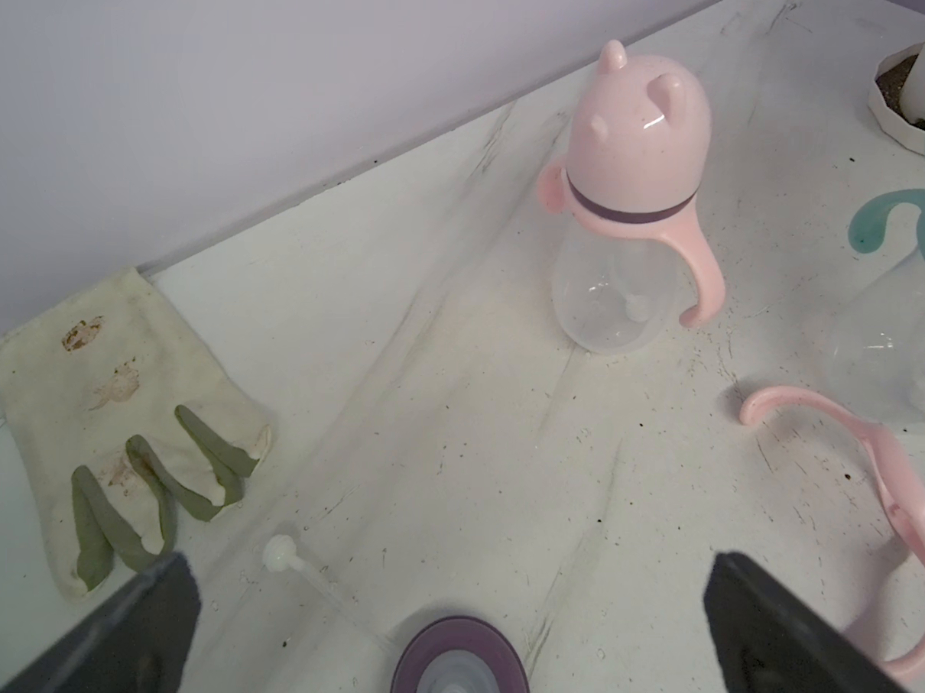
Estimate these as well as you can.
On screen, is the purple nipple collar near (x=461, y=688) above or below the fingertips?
below
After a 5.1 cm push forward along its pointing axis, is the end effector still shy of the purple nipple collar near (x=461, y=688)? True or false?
true
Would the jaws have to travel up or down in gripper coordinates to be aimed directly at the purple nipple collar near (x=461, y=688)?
down
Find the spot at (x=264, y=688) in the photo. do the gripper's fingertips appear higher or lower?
higher
